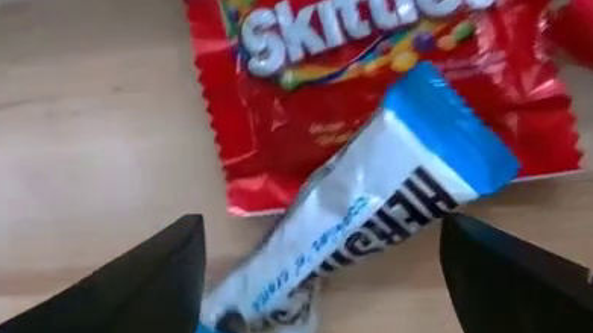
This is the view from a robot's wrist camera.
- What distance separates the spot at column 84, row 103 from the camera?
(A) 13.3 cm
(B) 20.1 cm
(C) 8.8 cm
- (A)
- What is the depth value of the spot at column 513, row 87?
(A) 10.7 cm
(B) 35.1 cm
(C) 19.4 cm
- (A)
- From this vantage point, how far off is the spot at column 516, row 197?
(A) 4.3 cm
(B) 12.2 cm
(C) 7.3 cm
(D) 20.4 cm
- (B)
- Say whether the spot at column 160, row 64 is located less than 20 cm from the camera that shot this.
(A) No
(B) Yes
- (B)
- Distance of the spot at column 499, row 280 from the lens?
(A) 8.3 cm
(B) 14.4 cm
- (A)
